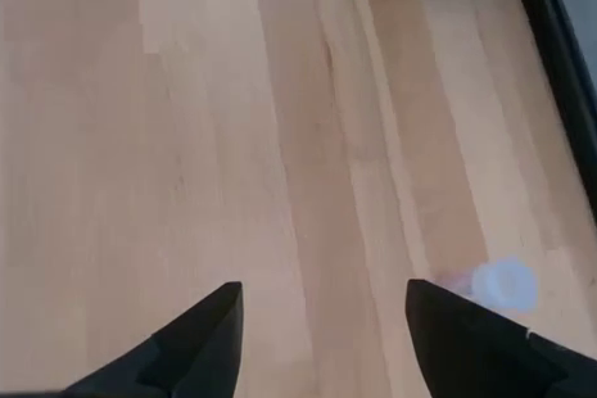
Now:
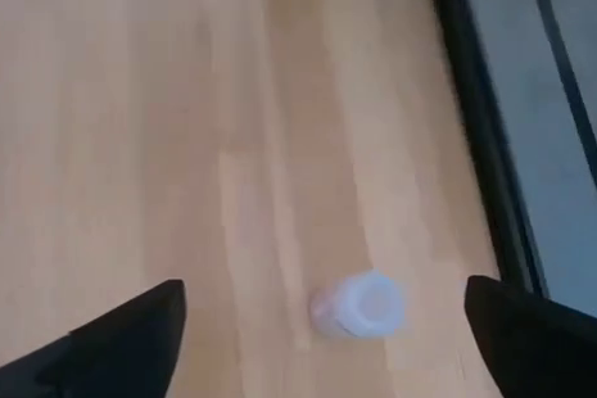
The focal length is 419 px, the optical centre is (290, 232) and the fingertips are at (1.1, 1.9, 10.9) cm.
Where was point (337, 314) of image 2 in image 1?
[475, 296]
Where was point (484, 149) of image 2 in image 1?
[587, 145]
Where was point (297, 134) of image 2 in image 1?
[413, 140]
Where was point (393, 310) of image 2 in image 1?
[521, 290]
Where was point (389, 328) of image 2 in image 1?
[521, 302]
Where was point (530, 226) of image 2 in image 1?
out of view
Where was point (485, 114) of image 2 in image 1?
[588, 114]
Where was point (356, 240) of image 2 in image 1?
[473, 234]
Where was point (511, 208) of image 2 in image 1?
out of view
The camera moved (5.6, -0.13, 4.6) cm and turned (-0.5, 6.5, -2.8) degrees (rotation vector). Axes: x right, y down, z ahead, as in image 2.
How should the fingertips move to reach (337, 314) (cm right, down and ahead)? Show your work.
Same point in image 1: (475, 296)
Lens distortion: small
Corrected for the turn = (475, 296) rotated by (0.5, -6.5, 2.8) degrees = (417, 297)
Parallax in x = 417 - 337 = 80 px
Pixels from centre = 417 - 290 = 127 px
Depth = (focal length × move right - pixels from centre × move ahead) / parallax = (419 × 5.6 - 127 × 4.6) / 80 = (2346.4 - 584.2) / 80 = 1762.2 / 80 = 22.0 cm
Right of the camera = (x - centre x) × depth / focal length = (337 - 290) × 22.0 / 419 = 2.5 cm
Down from the camera = (y - centre y) × depth / focal length = (314 - 232) × 22.0 / 419 = 4.3 cm
Offset = (right, down, depth) - fingertips = (2.5, 4.3, 22.0) - (1.1, 1.9, 10.9) = (1.4, 2.4, 11.1) cm
Between the fingers? no
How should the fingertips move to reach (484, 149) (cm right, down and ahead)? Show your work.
Same point in image 1: (587, 145)
Lens distortion: small
Corrected for the turn = (587, 145) rotated by (0.5, -6.5, 2.8) degrees = (525, 160)
Parallax in x = 525 - 484 = 41 px
Pixels from centre = 525 - 290 = 235 px
Depth = (focal length × move right - pixels from centre × move ahead) / parallax = (419 × 5.6 - 235 × 4.6) / 41 = (2346.4 - 1081) / 41 = 1265.4 / 41 = 30.9 cm
Right of the camera ≈ 14.5 cm
Down from the camera ≈ -6.2 cm
Offset = (right, down, depth) - fingertips = (14.5, -6.2, 30.9) - (1.1, 1.9, 10.9) = (13.4, -8.1, 20.0) cm
Between the fingers? no
